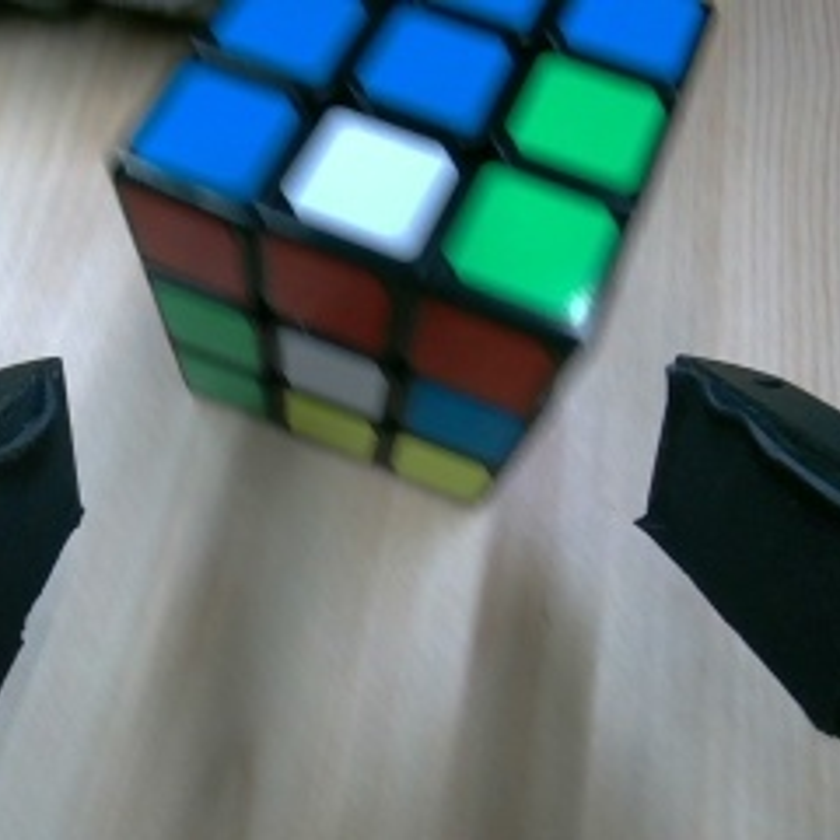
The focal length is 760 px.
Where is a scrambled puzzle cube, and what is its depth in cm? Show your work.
Pixel: (383, 166)
Edge pixels: (162, 93), (610, 262)
Span in pixels = sqrt((610 - 162)**2 + (262 - 93)**2) = 479 px
Real span ~ 5.2 cm
Depth = focal length * real span / span in pixels = 760 * 5.2 / 479 = 8.3 cm
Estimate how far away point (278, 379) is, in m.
0.114
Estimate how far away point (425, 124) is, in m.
0.085
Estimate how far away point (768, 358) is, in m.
0.139
